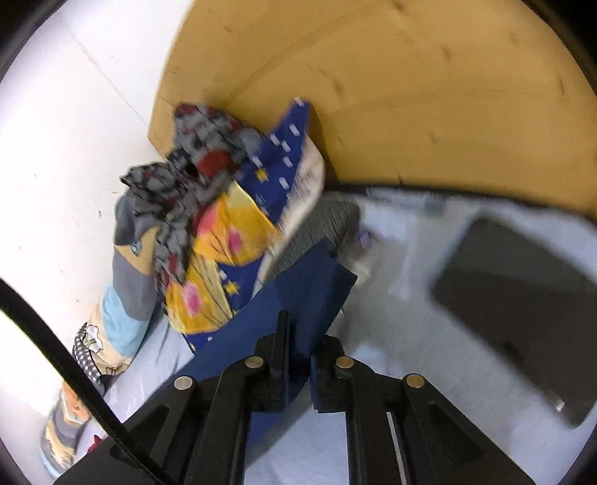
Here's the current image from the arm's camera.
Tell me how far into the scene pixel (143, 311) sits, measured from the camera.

Estimated at 45.4 cm.

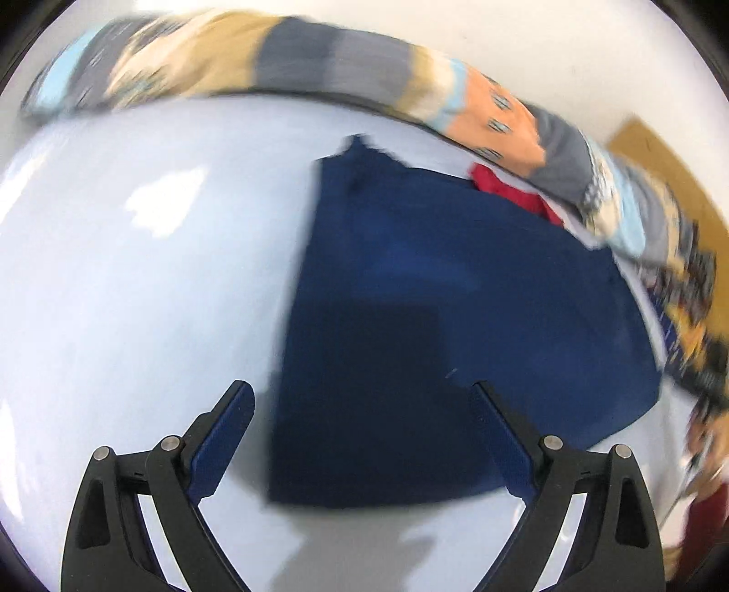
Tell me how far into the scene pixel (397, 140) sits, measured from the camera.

Estimated at 37.0 cm.

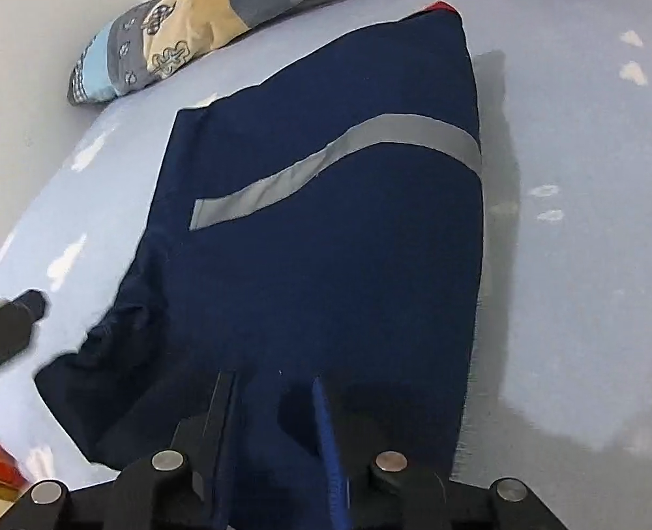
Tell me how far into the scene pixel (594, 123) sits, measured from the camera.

Estimated at 23.7 cm.

